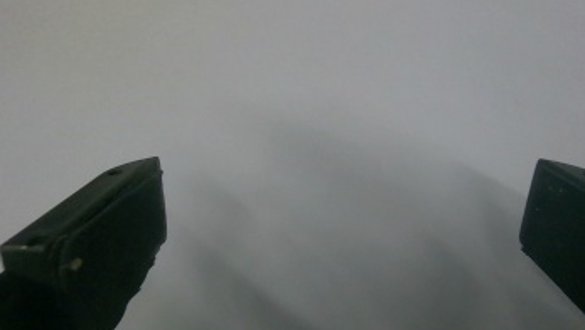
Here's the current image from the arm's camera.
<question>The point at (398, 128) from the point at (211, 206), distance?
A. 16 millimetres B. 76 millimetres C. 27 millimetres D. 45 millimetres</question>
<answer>B</answer>
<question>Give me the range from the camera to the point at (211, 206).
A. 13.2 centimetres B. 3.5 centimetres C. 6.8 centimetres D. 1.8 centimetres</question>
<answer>A</answer>
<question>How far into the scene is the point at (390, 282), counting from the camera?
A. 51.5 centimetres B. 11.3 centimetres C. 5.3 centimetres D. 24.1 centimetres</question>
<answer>B</answer>
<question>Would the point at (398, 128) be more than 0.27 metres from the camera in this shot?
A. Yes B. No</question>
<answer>B</answer>
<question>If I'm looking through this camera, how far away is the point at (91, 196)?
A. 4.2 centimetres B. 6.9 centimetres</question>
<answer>B</answer>
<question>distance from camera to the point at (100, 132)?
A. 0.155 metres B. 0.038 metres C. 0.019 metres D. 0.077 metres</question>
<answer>A</answer>
